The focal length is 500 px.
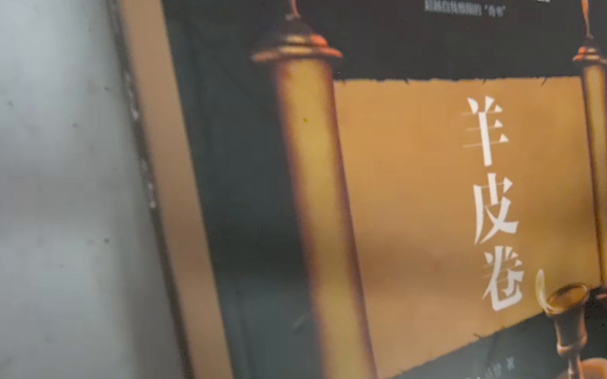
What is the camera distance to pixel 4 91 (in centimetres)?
9.7

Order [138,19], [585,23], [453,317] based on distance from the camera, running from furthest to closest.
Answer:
[585,23]
[453,317]
[138,19]

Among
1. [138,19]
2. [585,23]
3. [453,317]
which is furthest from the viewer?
[585,23]

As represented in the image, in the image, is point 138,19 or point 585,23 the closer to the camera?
point 138,19

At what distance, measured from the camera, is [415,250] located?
11.7 centimetres

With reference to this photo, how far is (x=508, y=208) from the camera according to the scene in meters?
0.130

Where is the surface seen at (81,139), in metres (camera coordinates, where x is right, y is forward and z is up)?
(-0.039, 0.104, 0.008)

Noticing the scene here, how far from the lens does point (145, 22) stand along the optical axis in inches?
3.74

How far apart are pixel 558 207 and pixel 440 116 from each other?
0.049 meters

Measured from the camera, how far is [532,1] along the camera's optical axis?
13.9 centimetres

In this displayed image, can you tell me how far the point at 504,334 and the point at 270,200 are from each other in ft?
0.240

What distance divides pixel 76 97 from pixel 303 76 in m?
0.042

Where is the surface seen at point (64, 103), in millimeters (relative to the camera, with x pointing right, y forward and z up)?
(-42, 103, 14)

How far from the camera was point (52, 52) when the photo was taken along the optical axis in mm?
102

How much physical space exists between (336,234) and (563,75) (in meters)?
0.091

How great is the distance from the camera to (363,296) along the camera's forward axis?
110mm

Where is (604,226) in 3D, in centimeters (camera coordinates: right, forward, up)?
(9.7, 14.7, -1.1)

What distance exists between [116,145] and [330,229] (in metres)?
0.045

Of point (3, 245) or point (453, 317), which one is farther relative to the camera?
point (453, 317)

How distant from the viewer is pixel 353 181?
0.111 m

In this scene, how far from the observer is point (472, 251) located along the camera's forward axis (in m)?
0.124

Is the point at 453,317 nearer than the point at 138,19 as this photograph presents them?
No

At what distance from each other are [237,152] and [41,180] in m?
0.033
